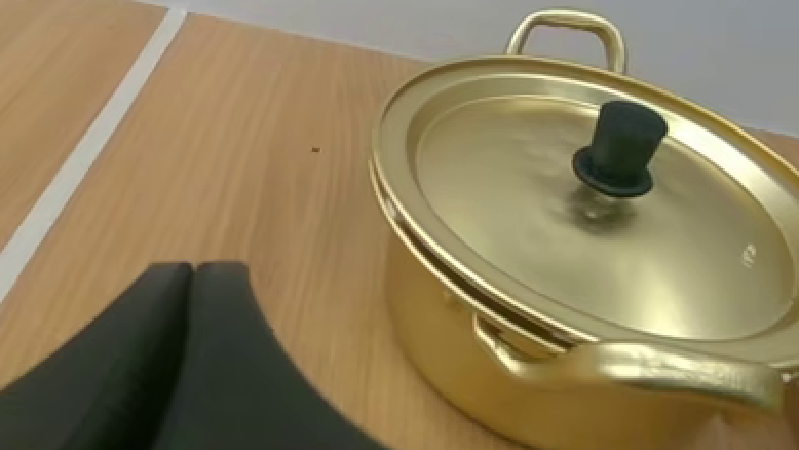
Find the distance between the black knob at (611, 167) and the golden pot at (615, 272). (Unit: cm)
4.2 cm.

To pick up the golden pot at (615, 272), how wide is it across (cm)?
16.2 cm.

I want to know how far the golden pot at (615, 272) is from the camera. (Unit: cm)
24.9 cm.

